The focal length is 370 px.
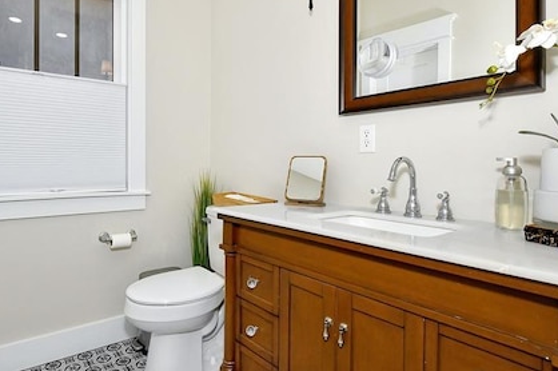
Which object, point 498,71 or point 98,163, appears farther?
point 98,163

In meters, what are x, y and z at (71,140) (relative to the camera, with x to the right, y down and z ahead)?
(-1.13, -0.24, 1.89)

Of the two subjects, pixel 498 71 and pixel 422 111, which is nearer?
pixel 498 71

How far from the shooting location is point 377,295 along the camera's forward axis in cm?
97

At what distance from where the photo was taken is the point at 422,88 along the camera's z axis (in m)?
1.39

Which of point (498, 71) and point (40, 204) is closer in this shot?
point (498, 71)

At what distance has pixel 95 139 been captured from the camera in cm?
198

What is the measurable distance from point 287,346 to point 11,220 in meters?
1.47

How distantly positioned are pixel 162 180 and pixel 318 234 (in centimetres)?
146

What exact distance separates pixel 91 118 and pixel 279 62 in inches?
42.4

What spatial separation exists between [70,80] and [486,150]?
6.29 ft

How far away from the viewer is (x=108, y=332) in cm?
207

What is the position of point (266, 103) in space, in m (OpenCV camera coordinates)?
(-0.08, -0.45, 2.03)

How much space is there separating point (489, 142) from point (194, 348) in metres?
1.50

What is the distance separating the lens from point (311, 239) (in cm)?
110

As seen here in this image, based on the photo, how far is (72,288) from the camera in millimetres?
1938

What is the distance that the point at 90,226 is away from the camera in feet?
6.47

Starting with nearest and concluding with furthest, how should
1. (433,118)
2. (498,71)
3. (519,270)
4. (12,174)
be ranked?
(519,270)
(498,71)
(433,118)
(12,174)

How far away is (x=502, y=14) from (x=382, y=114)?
0.48 m

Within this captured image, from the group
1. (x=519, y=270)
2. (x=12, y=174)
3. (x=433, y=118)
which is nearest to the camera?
(x=519, y=270)

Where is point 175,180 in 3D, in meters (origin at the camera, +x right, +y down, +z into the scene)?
(-0.67, -0.03, 2.32)

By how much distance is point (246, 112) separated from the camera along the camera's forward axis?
2170 millimetres

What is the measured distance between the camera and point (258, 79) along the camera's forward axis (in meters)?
2.07
